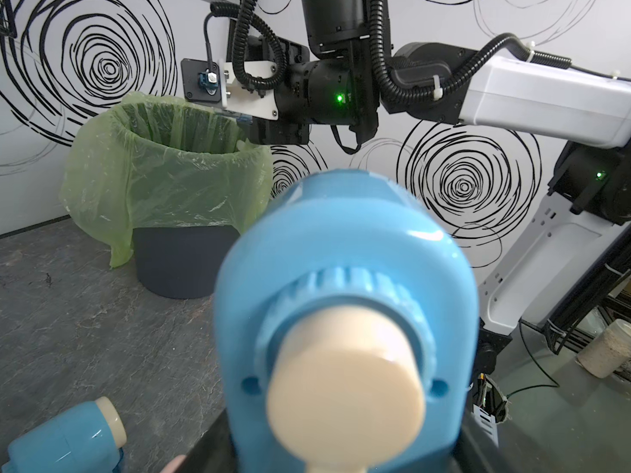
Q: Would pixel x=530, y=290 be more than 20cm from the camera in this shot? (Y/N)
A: Y
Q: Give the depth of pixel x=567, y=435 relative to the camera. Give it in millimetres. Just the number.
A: 467
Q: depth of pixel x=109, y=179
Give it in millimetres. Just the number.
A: 379
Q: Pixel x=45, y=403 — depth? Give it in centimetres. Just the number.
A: 34.7
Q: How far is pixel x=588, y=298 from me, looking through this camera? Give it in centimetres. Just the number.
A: 60.0
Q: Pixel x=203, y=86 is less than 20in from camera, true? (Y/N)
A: Y
